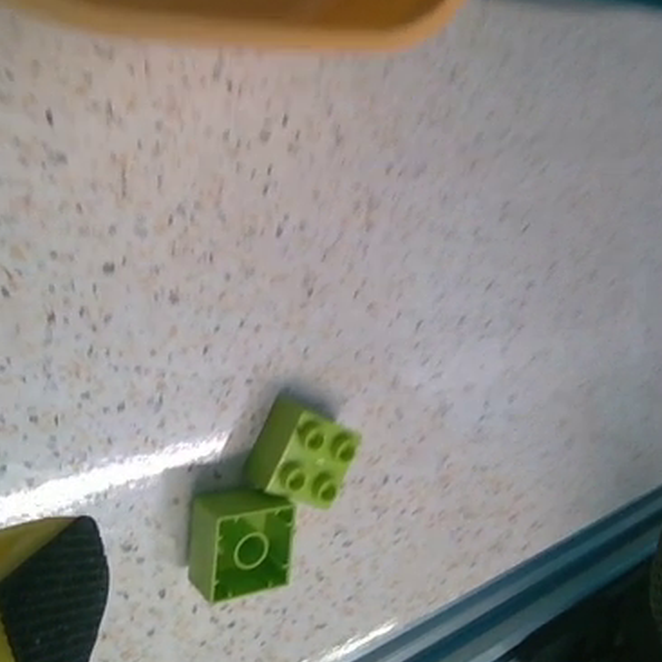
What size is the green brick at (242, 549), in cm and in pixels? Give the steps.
Physical size ≈ 3.6 cm
Opposite edges: (242, 491), (242, 595)
Size in the image = 595 - 491 = 104 px
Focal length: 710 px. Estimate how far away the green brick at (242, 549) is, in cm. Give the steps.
Distance from the camera = focal length * physical size / size in the image = 710 * 3.6 / 104 = 24.6 cm
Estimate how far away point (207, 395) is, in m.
0.252
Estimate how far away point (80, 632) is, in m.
0.086
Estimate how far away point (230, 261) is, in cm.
24.9
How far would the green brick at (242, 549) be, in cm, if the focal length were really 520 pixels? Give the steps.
Distance from the camera = focal length * physical size / size in the image = 520 * 3.6 / 104 = 18.0 cm
